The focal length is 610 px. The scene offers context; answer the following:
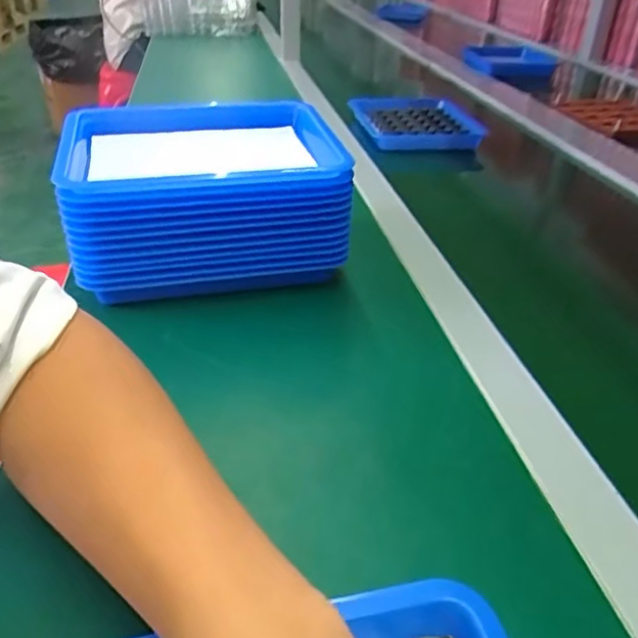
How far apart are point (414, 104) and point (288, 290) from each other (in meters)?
0.656

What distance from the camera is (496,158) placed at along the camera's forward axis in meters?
1.243

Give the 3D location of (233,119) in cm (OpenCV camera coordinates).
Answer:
(-7.7, -18.0, 54.4)

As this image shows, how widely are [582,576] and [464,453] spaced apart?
0.288ft

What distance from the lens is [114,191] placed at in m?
0.418

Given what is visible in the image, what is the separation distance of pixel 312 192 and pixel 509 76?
3.701 ft

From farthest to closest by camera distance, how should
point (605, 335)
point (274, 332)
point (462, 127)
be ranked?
point (605, 335) → point (462, 127) → point (274, 332)

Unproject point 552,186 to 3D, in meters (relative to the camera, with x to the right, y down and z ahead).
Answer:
(0.520, -0.295, 1.348)

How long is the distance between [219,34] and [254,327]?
143.7 cm

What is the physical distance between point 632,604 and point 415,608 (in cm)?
11.3

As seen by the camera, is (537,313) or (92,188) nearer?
(92,188)

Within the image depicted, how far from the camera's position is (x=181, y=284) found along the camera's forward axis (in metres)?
0.475

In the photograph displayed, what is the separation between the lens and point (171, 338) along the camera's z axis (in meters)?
0.454

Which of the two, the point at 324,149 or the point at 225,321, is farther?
the point at 324,149

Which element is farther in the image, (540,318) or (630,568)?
(540,318)

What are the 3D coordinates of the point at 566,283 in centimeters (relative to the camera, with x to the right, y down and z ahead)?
(53.3, -7.6, 130.2)

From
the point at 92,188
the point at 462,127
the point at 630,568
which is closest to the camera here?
the point at 630,568

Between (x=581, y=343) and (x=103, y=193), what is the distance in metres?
1.200

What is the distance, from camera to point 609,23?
1.242 meters

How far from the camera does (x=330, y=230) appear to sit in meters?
0.472

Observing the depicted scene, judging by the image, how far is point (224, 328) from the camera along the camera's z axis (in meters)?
0.465

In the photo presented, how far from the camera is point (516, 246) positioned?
129.2 centimetres

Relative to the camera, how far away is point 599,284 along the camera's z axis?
1262mm
